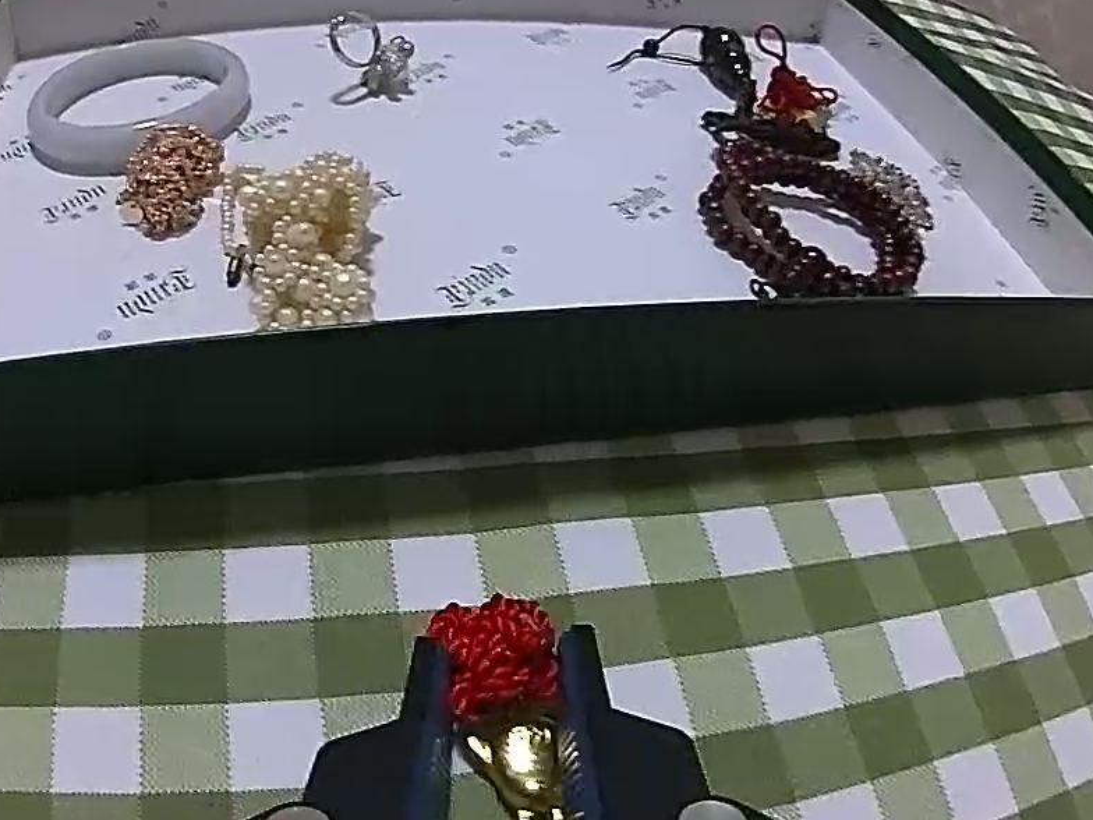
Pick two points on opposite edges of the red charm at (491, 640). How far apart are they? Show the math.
Physical size ≈ 1.6 cm
Endpoints: (484, 604), (506, 707)
Size in the image = √((506 − 484)² + (707 − 604)²) = 105 px
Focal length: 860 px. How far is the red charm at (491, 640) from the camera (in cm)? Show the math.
Depth = focal length × physical size / size in the image = 860 × 1.6 / 105 = 13.1 cm
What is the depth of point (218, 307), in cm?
17.7
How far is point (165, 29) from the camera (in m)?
0.263
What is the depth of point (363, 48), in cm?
26.5
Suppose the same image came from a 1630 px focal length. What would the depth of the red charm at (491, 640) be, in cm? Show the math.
Depth = focal length × physical size / size in the image = 1630 × 1.6 / 105 = 24.8 cm
